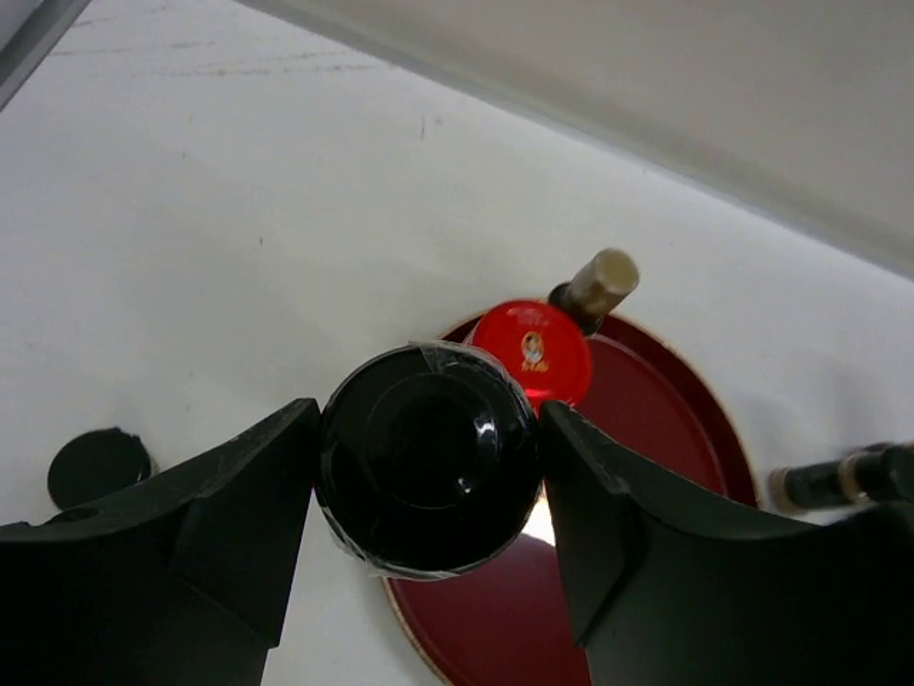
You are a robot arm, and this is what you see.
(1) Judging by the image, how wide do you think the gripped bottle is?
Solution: around 2.0 in
